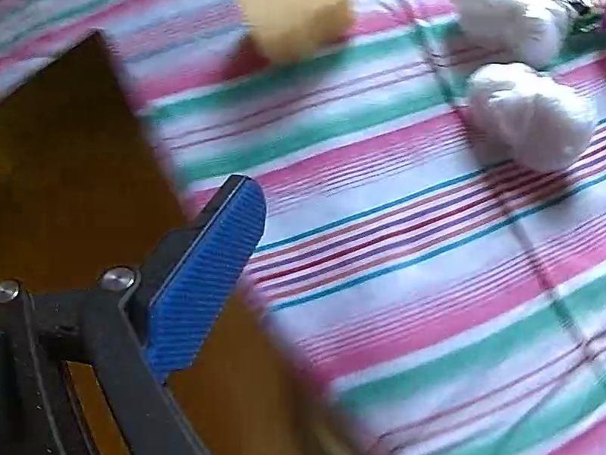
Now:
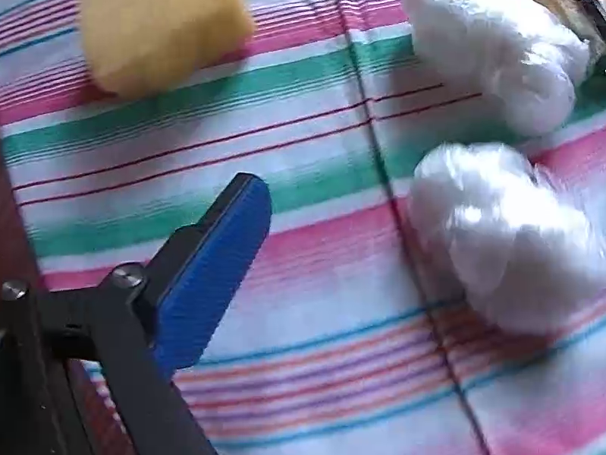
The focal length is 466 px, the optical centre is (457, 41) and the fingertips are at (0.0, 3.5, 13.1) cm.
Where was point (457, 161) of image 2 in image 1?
[494, 72]
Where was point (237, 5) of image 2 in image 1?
[347, 2]
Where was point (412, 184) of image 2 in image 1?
[467, 94]
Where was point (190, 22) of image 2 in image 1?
[321, 9]
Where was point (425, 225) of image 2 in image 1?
[478, 110]
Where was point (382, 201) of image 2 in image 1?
[450, 111]
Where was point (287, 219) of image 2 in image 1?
[389, 125]
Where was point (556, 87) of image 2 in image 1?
[548, 30]
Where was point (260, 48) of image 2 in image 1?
[358, 34]
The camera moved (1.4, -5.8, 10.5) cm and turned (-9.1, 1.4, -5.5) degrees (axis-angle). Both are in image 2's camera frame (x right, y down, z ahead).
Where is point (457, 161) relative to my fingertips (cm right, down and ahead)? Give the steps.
Match in image 1: (494, 72)
Lens distortion: small
Corrected for the turn = (494, 72) rotated by (9.1, -1.4, 5.5) degrees = (483, 1)
Shift in y = 1 - 161 = -160 px
Pixels from centre = 1 - 41 = -40 px
Depth = (focal length * move down - pixels from centre * move ahead) / shift = (466 * (-5.8) - (-40) * 10.5) / (-160) = (-2702.8 - (-420)) / (-160) = -2282.8 / (-160) = 14.3 cm
Right of the camera = (x - centre x) * depth / focal length = (457 - 457) * 14.3 / 466 = 0.0 cm
Down from the camera = (y - centre y) * depth / focal length = (161 - 41) * 14.3 / 466 = 3.7 cm
From the fingertips = (right, down, depth) - fingertips = (0.0, 3.7, 14.3) - (0.0, 3.5, 13.1) = (0.0, 0.2, 1.2) cm
Would the fingertips close on that exact spot? maybe
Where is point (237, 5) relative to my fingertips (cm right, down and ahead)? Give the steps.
Match in image 1: (347, 2)
Lens distortion: too large to triangulate
Estimated depth ≈ 15.0 cm
Right of the camera ≈ -7.7 cm
Down from the camera ≈ -1.2 cm
From the fingertips = (right, down, depth) - fingertips = (-7.7, -1.2, 15.0) - (0.0, 3.5, 13.1) = (-7.7, -4.7, 1.9) cm
Would the fingertips close on that exact spot? no
